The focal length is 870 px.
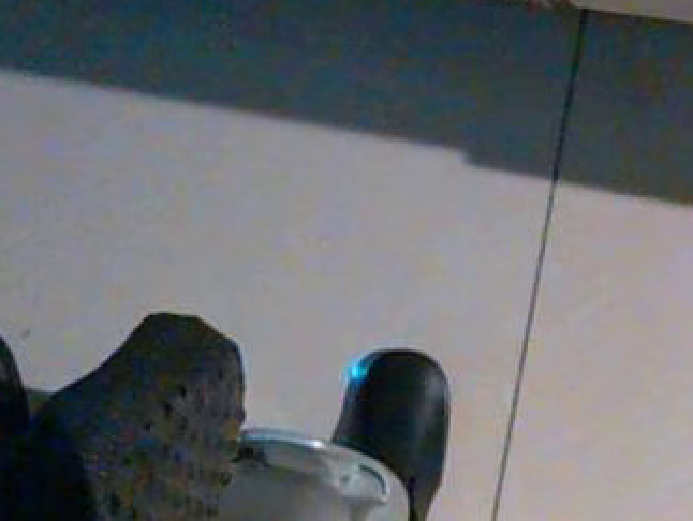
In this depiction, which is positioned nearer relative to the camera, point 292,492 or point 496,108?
point 292,492

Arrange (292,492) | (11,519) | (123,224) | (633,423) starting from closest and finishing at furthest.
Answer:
(11,519) < (292,492) < (633,423) < (123,224)

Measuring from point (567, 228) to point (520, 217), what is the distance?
35 millimetres

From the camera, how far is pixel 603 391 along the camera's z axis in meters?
0.59

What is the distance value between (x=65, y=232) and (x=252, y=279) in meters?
0.15

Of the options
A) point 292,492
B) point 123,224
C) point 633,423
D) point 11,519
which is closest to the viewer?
point 11,519

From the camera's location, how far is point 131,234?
0.67 m

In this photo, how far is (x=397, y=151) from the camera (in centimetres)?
63.3

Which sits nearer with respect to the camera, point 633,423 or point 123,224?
point 633,423

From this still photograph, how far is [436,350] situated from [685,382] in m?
0.18

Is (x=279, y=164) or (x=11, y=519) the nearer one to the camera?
(x=11, y=519)

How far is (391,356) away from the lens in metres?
0.60

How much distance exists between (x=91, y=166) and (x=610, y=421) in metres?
0.43

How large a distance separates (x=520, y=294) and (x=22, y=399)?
0.36 meters

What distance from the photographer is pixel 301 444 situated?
30.4 cm

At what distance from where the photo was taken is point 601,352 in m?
0.59

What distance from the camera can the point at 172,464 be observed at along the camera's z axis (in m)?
0.08

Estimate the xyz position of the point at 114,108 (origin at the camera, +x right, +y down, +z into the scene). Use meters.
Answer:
(-0.169, -0.113, 0.676)

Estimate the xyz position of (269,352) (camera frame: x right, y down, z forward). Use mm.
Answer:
(-55, 68, 646)

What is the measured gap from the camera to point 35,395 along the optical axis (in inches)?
26.53

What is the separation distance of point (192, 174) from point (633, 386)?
1.178 ft

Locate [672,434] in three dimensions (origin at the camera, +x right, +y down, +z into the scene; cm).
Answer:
(23.0, 12.2, 57.8)

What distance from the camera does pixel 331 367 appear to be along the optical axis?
63.7 centimetres
